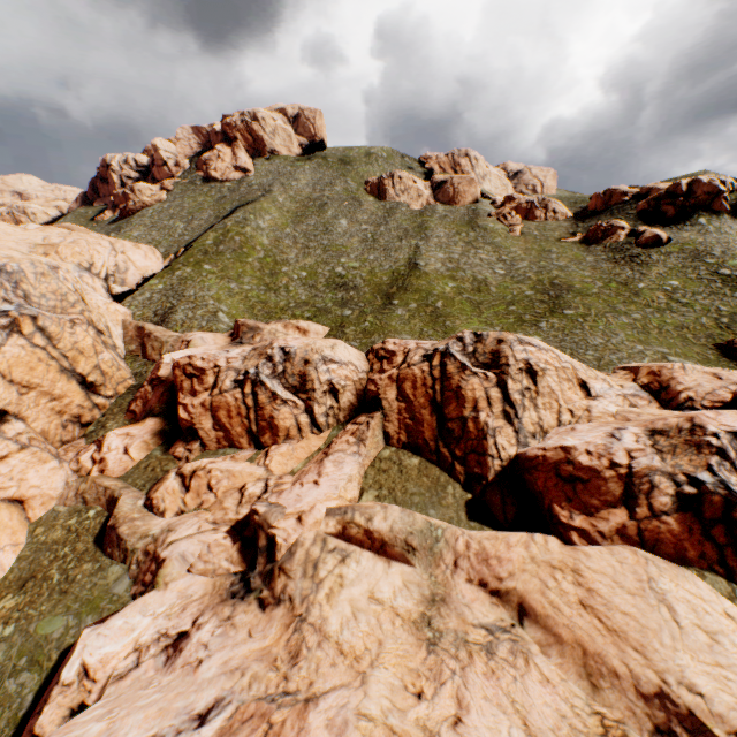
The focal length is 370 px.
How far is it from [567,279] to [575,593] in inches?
1723

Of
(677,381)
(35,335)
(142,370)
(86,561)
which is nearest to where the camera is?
(86,561)

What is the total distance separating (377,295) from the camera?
51.8 m

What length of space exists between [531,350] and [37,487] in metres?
39.1

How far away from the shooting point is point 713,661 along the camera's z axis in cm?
1412

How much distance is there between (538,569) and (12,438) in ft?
121

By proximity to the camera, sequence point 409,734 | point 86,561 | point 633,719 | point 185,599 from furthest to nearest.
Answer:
point 86,561 → point 185,599 → point 633,719 → point 409,734

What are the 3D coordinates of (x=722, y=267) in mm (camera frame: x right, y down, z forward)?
(43392, -12347, 45156)

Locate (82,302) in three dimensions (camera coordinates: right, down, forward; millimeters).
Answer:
(-28369, -6564, 36531)

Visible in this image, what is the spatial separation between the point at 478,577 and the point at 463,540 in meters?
2.17

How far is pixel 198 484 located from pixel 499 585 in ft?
68.3

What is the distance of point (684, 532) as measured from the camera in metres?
18.3

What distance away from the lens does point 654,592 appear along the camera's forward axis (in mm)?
16297

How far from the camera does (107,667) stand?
16562 mm

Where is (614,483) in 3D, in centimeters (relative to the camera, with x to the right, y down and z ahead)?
(1352, 630, 2027)

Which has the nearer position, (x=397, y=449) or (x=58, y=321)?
(x=397, y=449)

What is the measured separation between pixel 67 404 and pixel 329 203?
203ft

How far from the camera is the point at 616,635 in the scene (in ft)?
50.5

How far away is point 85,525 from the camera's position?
25906 mm

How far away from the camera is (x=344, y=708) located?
11.8m

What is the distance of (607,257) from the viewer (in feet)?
177

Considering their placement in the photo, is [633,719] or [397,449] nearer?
[633,719]

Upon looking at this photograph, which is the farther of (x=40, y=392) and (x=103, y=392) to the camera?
(x=103, y=392)
